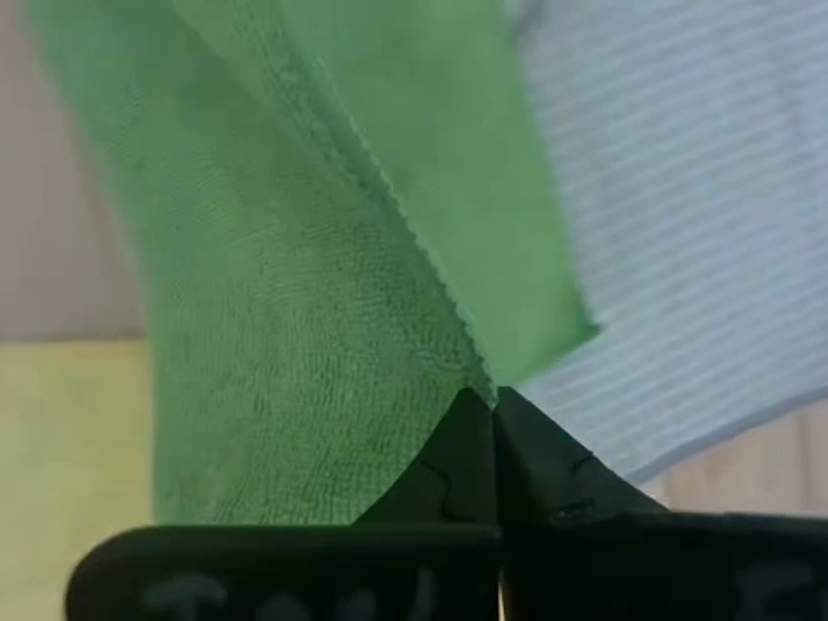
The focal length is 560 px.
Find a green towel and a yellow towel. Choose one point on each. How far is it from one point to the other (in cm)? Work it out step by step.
Green towel: pixel (319, 156), depth: about 19.9 cm
Yellow towel: pixel (38, 406), depth: about 19.5 cm
Gap in the image plane: about 13.3 cm
Depth gap = 19.9 - 19.5 = 0.4 cm
Straight-line distance = sqrt(gap in the image plane^2 + depth gap^2) = sqrt(13.3^2 + 0.4^2) = 13.3 cm
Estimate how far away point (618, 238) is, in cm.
23.0
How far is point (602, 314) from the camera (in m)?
0.23
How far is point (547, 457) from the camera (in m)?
0.07
